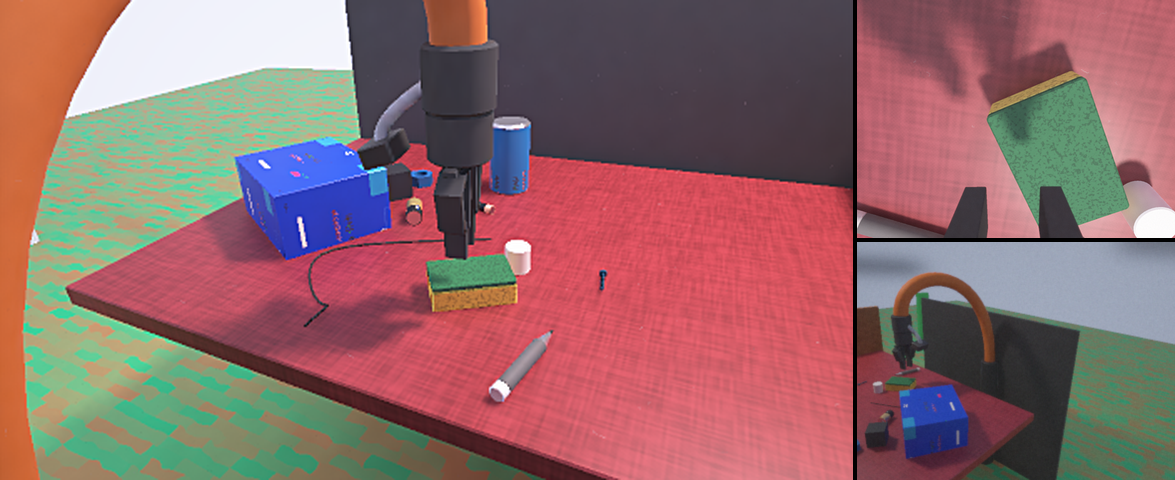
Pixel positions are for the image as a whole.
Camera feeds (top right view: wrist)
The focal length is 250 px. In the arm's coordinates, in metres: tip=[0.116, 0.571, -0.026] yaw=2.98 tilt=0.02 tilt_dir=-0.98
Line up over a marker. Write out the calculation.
Marker: at (889, 227)
Going straight down, the gripper lands at: (1014, 162)
Gap right in the picture ≈ -0.101 m
Gap up in the picture ≈ -0.070 m
Picture right, in the arm's axes = (cos(yaw), sin(yaw)) = (cos(2.98), sin(2.98)) = (-0.987, 0.161)
Picture up, in the arm's axes = (-sin(yaw), cos(yaw)) = (-0.161, -0.987)
Move = gap right · picture right + gap up · picture up = -0.101 · (-0.987, 0.161) + (-0.070) · (-0.161, -0.987) = (0.111, 0.053) m
Target = tip + move = (0.116, 0.571) + (0.111, 0.053) = (0.227, 0.624) m
Length of the move = √(0.111² + 0.053²) = 0.123 m
Already lined up (within 0.02 m)? 0.123 ≥ 0.02, so no
